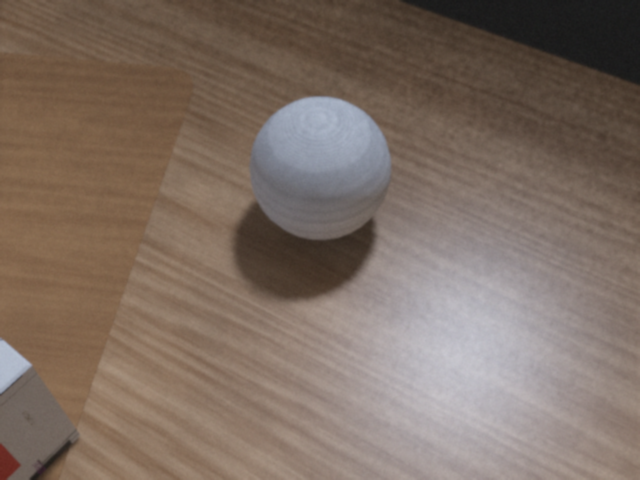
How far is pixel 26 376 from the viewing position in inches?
9.43

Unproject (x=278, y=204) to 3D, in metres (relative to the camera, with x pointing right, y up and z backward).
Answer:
(-0.016, 0.013, -0.300)

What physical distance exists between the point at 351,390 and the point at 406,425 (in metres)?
0.024

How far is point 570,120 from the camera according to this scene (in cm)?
36.9

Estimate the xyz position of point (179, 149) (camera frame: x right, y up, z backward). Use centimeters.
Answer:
(-6.5, 4.2, -36.4)

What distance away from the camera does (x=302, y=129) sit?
0.293m

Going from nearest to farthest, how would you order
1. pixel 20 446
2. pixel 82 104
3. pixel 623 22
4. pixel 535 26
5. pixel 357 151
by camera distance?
pixel 20 446 → pixel 357 151 → pixel 82 104 → pixel 623 22 → pixel 535 26

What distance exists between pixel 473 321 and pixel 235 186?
0.120 meters

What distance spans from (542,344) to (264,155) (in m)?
0.128

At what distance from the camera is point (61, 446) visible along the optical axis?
277 mm

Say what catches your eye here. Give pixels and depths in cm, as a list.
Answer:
- ball (320, 168): 29.0 cm

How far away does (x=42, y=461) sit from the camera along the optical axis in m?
0.272

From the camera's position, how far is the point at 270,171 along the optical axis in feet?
0.974

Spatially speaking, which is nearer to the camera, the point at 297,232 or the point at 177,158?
the point at 297,232

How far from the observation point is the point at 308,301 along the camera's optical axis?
315 millimetres

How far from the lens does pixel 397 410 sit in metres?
0.287

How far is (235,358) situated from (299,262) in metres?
0.050

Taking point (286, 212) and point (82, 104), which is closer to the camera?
point (286, 212)
